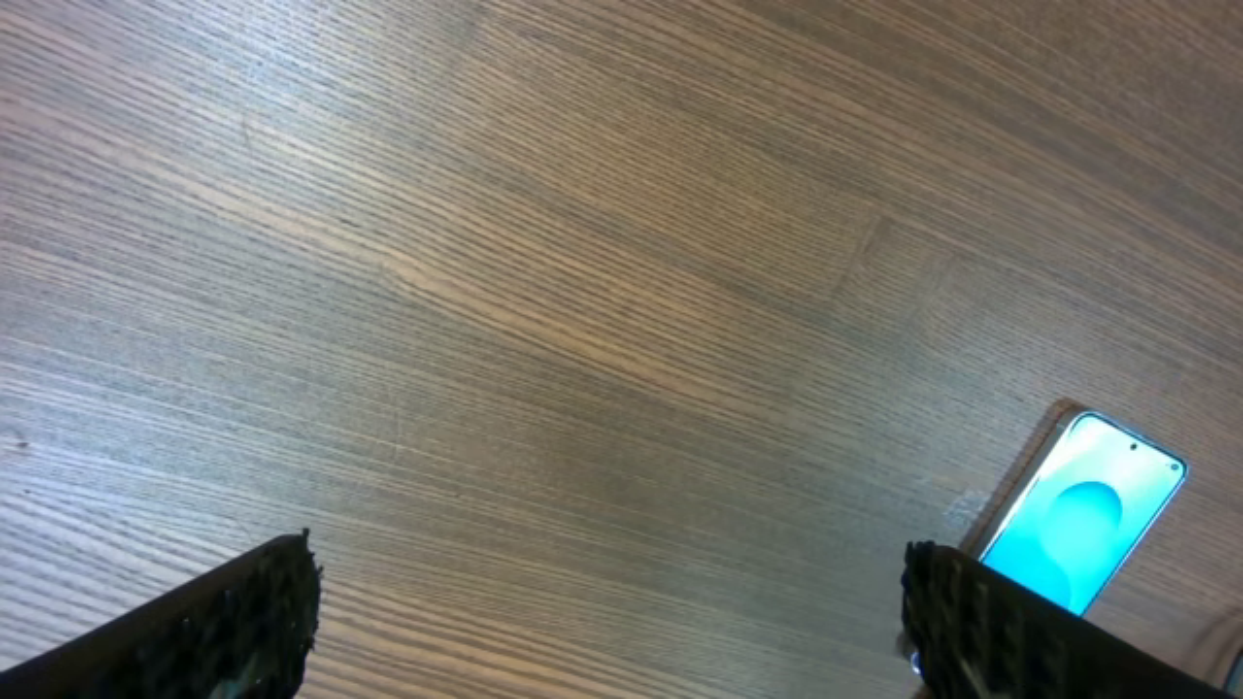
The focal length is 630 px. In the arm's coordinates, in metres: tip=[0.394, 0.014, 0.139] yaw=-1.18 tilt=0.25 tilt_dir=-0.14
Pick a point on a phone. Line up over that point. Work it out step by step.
Phone: pixel (1098, 488)
Going straight down, the gripper lands at: (568, 346)
Gap right in the picture ~ 0.239 m
Gap up in the picture ~ -0.070 m
Picture right, in the arm's axes = (cos(yaw), sin(yaw)) = (cos(-1.18), sin(-1.18)) = (0.381, -0.925)
Picture up, in the arm's axes = (-sin(yaw), cos(yaw)) = (0.925, 0.381)
Move = gap right * picture right + gap up * picture up = 0.239 * (0.381, -0.925) + (-0.070) * (0.925, 0.381) = (0.026, -0.248) m
Target = tip + move = (0.394, 0.014) + (0.026, -0.248) = (0.420, -0.234) m
Distance to move = sqrt(0.026**2 + (-0.248)**2) = 0.249 m
Lined up to begin with (within 0.02 m)? 0.249 >= 0.02, so no
